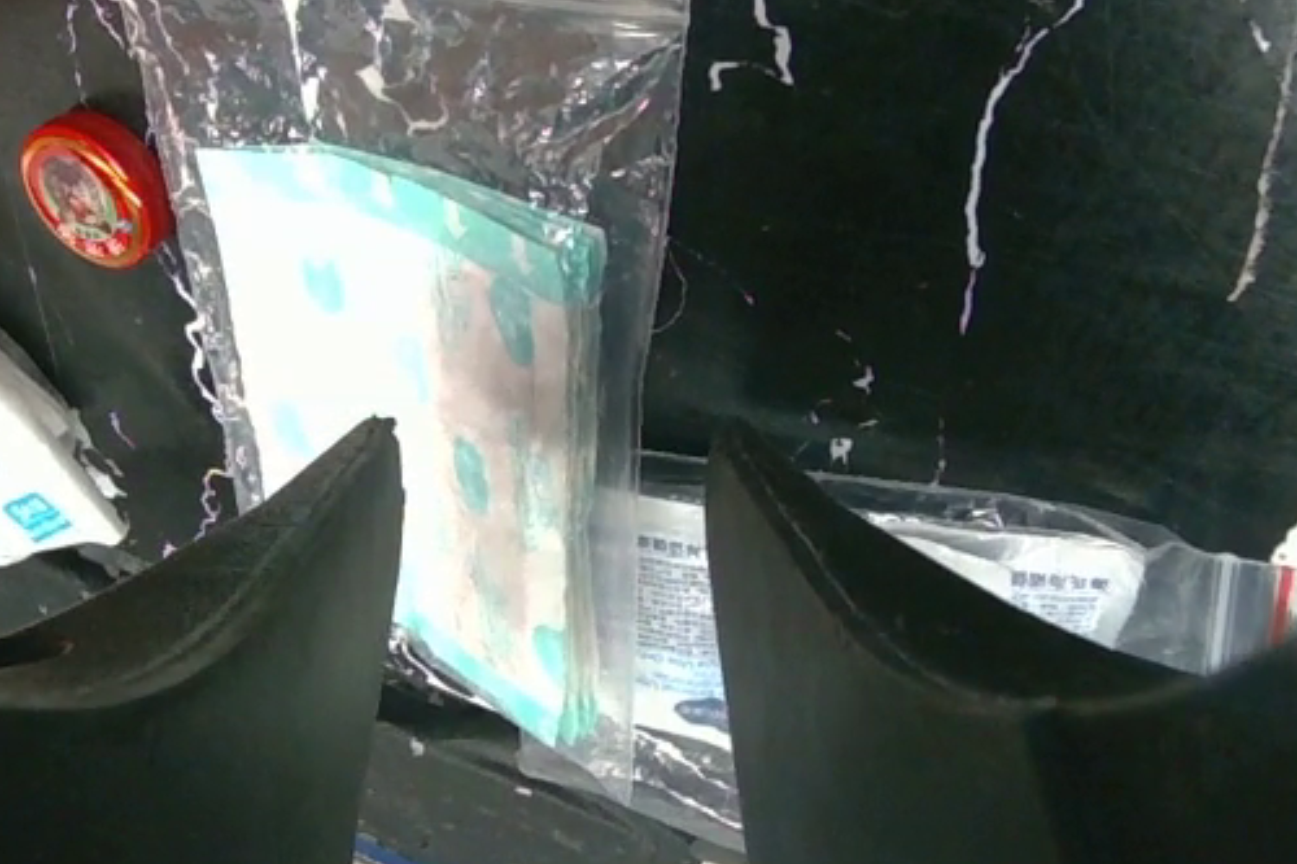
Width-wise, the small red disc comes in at 25 millimeters.
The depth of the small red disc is 176 millimeters.
